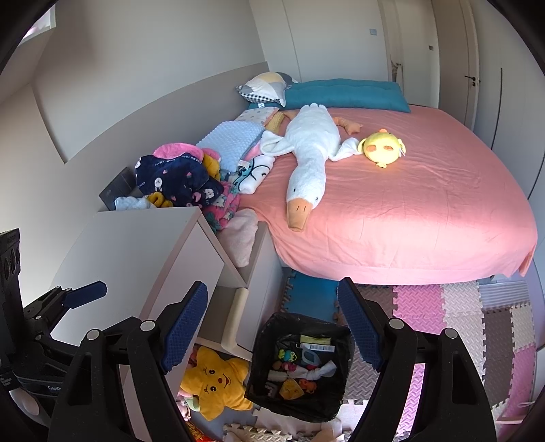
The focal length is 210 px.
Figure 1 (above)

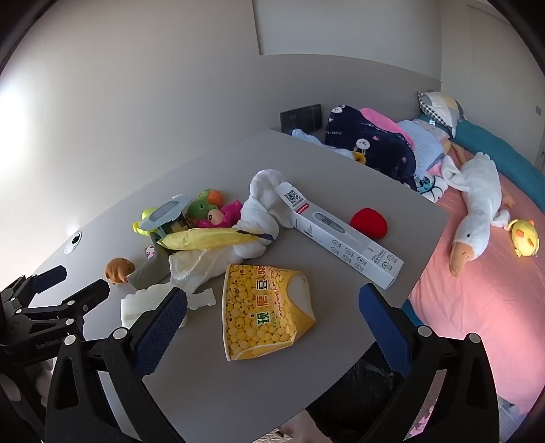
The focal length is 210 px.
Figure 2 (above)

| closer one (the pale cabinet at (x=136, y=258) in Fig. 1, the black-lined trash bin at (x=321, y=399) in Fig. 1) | the pale cabinet |
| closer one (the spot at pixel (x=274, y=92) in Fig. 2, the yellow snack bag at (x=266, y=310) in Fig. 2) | the yellow snack bag at (x=266, y=310) in Fig. 2 |
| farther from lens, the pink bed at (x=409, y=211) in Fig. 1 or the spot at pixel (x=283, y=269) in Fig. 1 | the spot at pixel (x=283, y=269) in Fig. 1 |
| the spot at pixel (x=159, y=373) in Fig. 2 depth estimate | 0.150 m |
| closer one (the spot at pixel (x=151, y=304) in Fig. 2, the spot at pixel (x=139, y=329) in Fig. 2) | the spot at pixel (x=139, y=329) in Fig. 2 |
